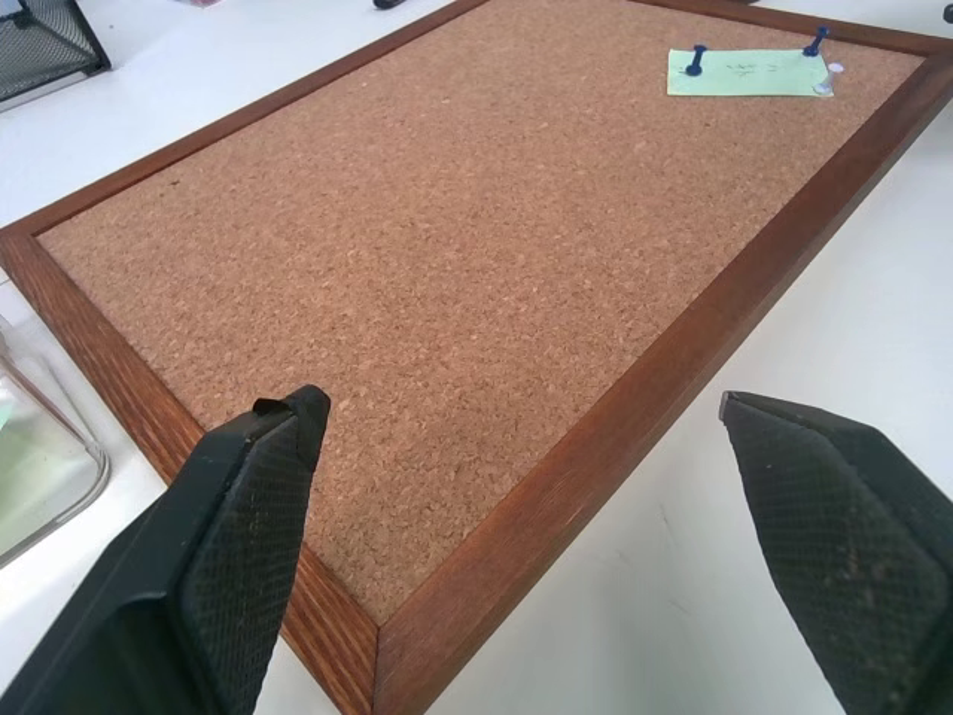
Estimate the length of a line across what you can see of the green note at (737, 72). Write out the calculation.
Real size ≈ 7.6 cm
Edges: (669, 72), (827, 72)
Size in pixels = 827 − 669 = 158 px
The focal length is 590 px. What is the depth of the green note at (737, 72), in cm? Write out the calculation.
Distance from the camera = focal length × real size ÷ size in pixels = 590 × 7.6 ÷ 158 = 28.4 cm
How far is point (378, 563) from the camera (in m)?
0.148
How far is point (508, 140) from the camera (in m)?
0.283
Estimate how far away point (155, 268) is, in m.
0.251
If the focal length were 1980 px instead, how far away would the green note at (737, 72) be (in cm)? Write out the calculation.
Distance from the camera = focal length × real size ÷ size in pixels = 1980 × 7.6 ÷ 158 = 95.2 cm
